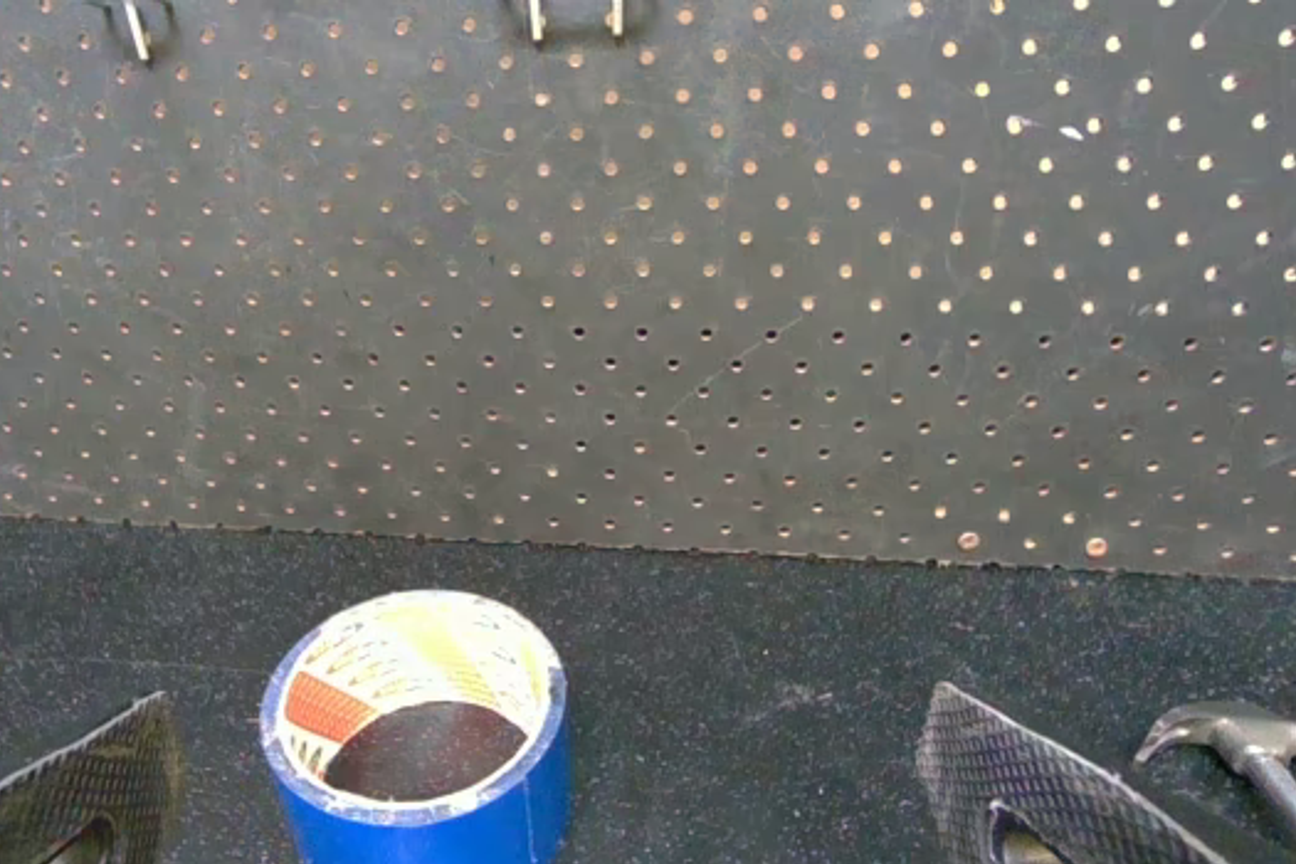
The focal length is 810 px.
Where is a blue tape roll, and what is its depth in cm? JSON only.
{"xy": [475, 838], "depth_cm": 21.3}
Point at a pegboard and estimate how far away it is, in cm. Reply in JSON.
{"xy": [833, 280], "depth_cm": 30.6}
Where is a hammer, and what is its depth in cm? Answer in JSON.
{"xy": [1255, 739], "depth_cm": 25.6}
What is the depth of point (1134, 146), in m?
0.271
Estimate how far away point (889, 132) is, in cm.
28.1
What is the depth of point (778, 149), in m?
0.289
